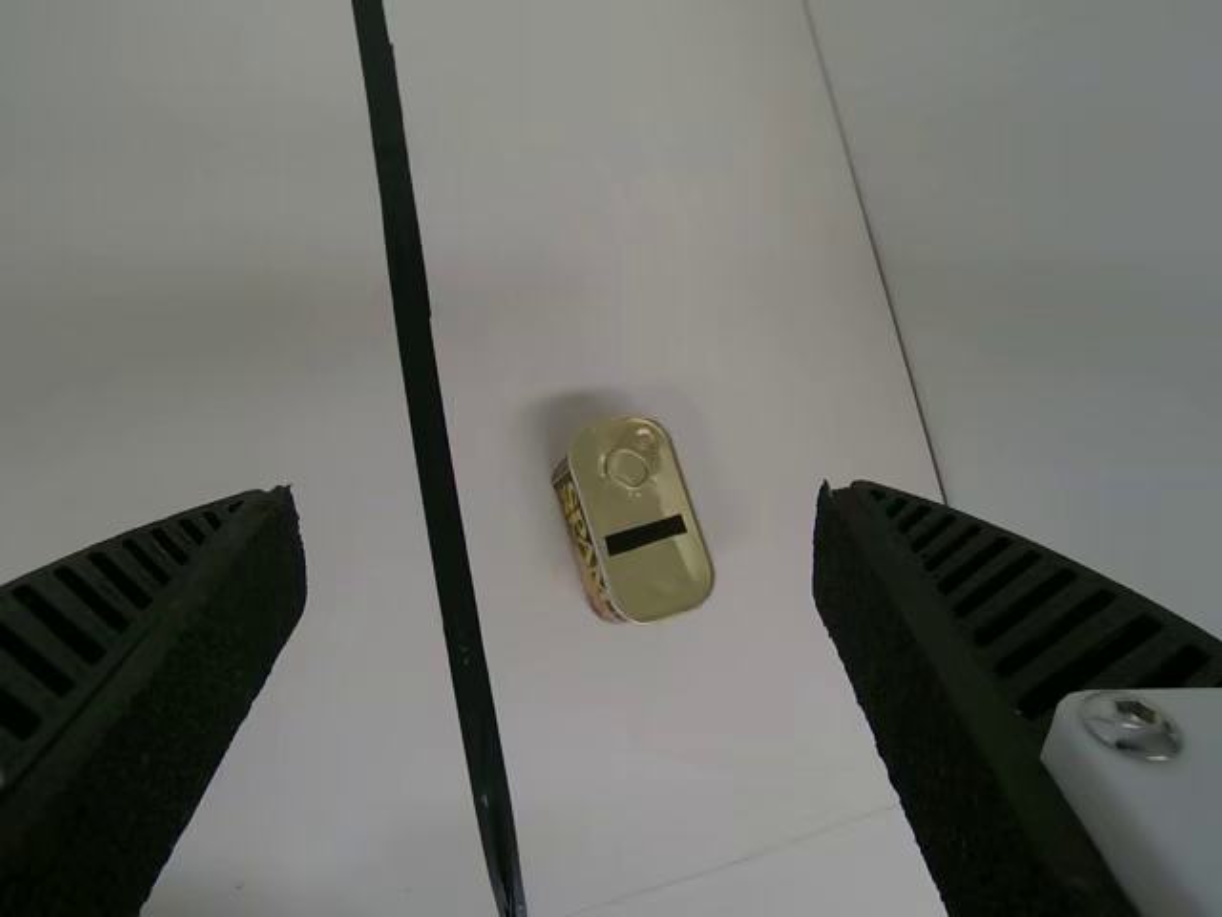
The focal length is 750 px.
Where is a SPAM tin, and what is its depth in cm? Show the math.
Pixel: (634, 533)
Endpoints: (598, 425), (661, 618)
Apparent size = √((661 - 598)² + (618 - 425)²) = 203 px
Actual size ≈ 9.8 cm
Depth = focal length × actual size / apparent size = 750 × 9.8 / 203 = 36.2 cm
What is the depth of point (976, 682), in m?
0.072
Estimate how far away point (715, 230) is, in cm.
47.8
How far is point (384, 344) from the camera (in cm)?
40.0
